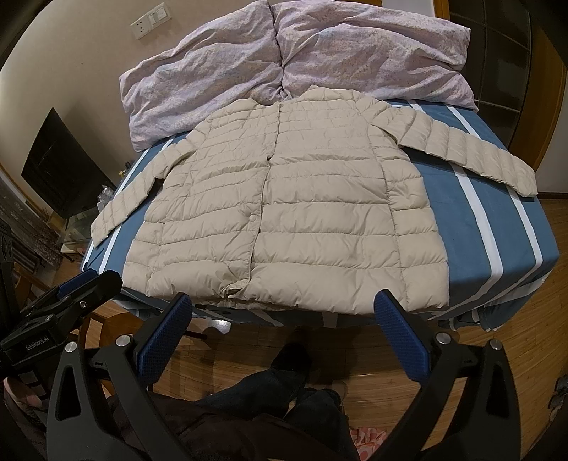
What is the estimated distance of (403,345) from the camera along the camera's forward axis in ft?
0.240

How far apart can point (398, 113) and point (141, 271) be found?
62.1cm

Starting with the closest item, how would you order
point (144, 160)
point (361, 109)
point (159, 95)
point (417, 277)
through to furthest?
point (417, 277)
point (361, 109)
point (159, 95)
point (144, 160)

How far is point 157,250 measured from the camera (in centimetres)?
35.7

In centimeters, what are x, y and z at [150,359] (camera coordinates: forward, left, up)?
(6.3, 5.3, -5.1)

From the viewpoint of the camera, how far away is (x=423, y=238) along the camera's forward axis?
0.237 meters

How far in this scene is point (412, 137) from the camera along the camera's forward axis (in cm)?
33.4

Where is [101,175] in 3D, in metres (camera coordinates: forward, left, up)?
(0.857, 0.990, 0.302)

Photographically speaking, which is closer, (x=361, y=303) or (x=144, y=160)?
(x=361, y=303)

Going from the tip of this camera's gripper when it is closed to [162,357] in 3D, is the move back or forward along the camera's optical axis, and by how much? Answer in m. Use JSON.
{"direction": "back", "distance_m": 0.057}

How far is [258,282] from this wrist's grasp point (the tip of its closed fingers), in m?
0.131

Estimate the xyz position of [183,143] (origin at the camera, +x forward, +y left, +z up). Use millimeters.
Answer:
(549, 288, 251)

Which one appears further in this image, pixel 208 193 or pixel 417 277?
pixel 208 193

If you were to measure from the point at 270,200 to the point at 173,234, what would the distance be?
190 millimetres

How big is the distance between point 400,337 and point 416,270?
179 millimetres

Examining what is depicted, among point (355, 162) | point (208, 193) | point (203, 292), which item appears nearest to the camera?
point (203, 292)

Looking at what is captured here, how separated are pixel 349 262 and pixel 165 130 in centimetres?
73.9

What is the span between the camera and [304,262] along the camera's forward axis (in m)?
0.259

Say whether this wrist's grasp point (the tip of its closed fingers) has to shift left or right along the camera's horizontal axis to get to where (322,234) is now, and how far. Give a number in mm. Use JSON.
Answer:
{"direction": "right", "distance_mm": 49}

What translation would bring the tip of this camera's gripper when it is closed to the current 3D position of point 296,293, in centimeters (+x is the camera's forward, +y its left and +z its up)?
(10.6, -1.4, -3.4)

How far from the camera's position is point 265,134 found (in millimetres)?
463

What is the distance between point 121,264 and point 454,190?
67.9 centimetres

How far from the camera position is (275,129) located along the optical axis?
0.462 metres

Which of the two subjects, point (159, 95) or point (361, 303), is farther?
point (159, 95)

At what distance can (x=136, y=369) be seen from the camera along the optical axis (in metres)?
0.055

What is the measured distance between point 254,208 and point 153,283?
206 millimetres

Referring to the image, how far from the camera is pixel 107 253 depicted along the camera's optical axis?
16.59 inches
